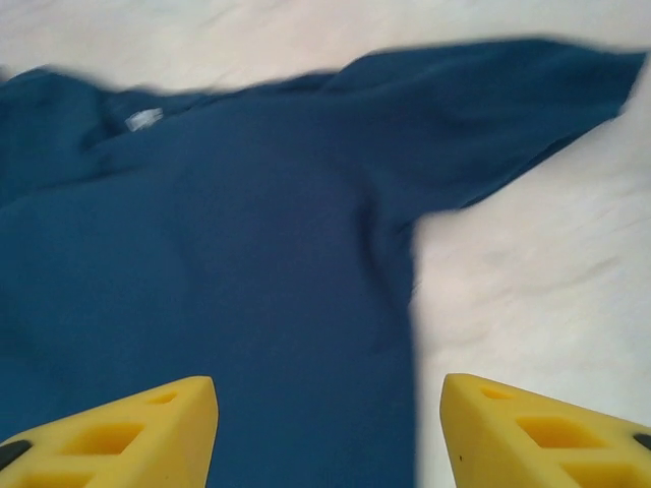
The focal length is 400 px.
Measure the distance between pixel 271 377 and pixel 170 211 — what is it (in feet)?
0.51

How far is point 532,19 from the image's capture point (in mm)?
315

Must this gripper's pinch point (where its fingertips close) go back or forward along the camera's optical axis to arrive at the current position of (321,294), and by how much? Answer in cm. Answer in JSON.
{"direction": "forward", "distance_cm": 18.4}

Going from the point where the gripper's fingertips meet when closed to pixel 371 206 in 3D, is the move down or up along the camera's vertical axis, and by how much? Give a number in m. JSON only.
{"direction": "up", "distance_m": 0.063}

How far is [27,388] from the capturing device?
0.30 m

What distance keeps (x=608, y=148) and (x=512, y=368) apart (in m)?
0.17

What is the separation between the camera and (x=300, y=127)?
31.3cm

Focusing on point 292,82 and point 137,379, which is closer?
point 137,379

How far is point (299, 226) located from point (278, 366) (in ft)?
0.33

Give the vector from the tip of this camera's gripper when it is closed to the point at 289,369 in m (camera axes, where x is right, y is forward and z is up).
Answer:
(-0.023, 0.179, -0.049)

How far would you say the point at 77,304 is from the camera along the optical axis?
1.022 feet

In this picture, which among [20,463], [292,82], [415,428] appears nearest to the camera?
[20,463]

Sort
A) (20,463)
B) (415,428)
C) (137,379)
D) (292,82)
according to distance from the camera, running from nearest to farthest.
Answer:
(20,463) → (415,428) → (137,379) → (292,82)

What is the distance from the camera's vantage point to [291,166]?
30.7cm

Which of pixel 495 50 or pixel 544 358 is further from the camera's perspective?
pixel 495 50

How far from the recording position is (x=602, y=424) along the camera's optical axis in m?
0.07

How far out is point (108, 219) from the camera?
32.8cm

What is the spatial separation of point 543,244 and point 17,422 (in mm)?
403

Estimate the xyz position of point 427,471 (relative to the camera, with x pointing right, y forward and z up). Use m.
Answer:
(0.069, 0.257, -0.147)

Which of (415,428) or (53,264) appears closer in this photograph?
(415,428)

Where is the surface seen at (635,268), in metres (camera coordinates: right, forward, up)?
(0.204, 0.257, -0.015)

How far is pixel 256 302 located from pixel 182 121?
17.2 cm

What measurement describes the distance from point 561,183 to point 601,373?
128 mm

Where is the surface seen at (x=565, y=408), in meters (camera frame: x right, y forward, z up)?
(0.044, 0.071, -0.029)

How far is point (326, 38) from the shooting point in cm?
35.6

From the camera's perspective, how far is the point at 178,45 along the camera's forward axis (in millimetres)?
394

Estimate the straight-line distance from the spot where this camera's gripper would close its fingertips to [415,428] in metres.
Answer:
0.19
